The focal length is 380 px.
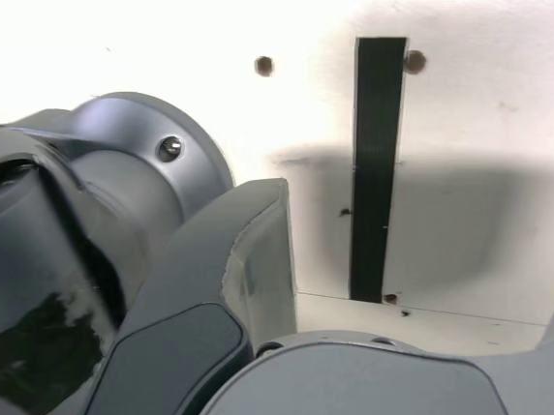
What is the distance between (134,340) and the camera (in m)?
0.070

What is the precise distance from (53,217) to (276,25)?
0.115 metres

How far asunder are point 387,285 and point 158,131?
0.504ft

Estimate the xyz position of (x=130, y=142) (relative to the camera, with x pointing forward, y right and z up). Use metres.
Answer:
(0.187, -0.072, 0.032)

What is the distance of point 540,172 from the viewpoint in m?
0.165

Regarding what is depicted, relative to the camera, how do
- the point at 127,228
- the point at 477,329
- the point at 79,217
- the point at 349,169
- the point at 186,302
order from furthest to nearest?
1. the point at 477,329
2. the point at 349,169
3. the point at 127,228
4. the point at 79,217
5. the point at 186,302

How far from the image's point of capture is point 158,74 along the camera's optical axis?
0.187 metres

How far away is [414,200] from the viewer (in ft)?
0.618

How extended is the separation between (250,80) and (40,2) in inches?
4.24

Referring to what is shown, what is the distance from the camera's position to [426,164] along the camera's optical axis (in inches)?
6.96

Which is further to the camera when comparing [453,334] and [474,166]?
[453,334]

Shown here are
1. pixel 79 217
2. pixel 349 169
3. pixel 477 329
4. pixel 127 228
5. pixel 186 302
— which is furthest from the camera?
pixel 477 329

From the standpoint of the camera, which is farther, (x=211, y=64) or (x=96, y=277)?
(x=211, y=64)

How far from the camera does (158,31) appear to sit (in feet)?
0.576

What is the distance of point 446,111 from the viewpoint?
0.531ft

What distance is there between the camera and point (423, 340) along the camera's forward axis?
23.9 cm

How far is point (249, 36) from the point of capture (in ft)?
0.546

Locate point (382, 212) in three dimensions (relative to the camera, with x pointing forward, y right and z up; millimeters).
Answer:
(196, 55, -3)

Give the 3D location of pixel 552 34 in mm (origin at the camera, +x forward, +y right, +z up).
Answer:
(138, 102, 64)

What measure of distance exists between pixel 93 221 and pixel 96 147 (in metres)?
0.055

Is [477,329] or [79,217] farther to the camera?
[477,329]

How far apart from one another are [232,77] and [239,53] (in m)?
0.012

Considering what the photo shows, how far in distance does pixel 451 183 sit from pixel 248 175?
0.102 metres
